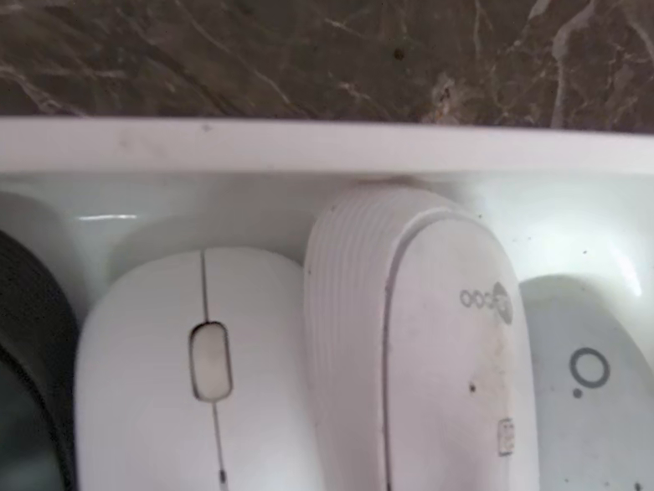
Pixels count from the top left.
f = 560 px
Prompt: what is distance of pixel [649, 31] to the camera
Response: The depth is 15.1 cm.

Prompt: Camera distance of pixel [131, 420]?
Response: 11.2 cm, roughly.

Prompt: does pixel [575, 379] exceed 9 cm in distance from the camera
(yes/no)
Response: Yes

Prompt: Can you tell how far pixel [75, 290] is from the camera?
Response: Somewhere near 14.0 cm.

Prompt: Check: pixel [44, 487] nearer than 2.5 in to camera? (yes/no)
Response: No

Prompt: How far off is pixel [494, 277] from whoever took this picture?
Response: I'd say 11.0 cm.

